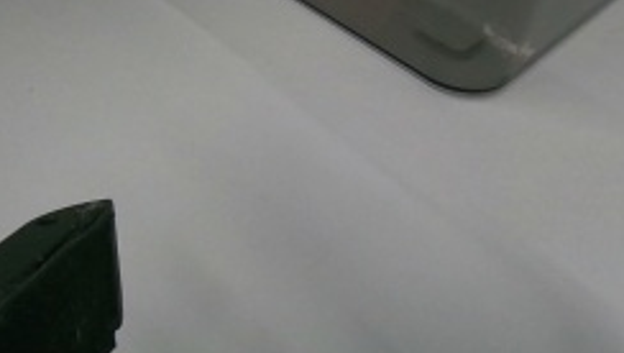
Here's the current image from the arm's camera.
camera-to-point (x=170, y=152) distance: 17 cm
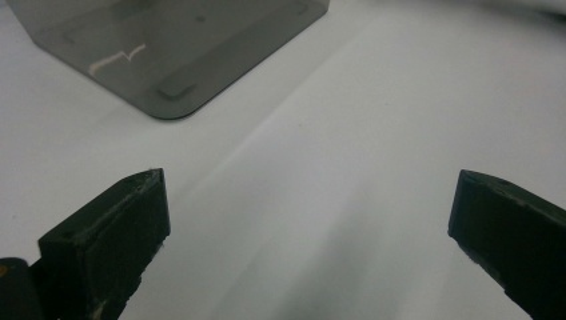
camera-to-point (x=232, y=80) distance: 22 cm
